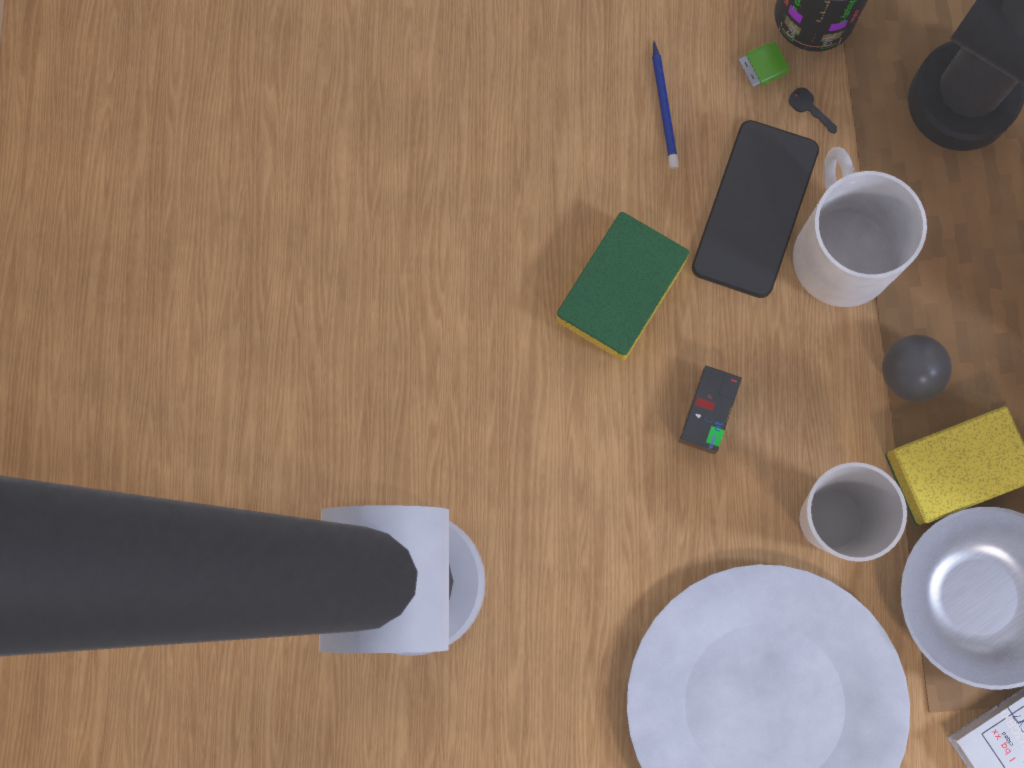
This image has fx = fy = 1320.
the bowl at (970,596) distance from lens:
1105 mm.
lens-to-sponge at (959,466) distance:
1092 mm.
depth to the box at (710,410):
1119 mm.
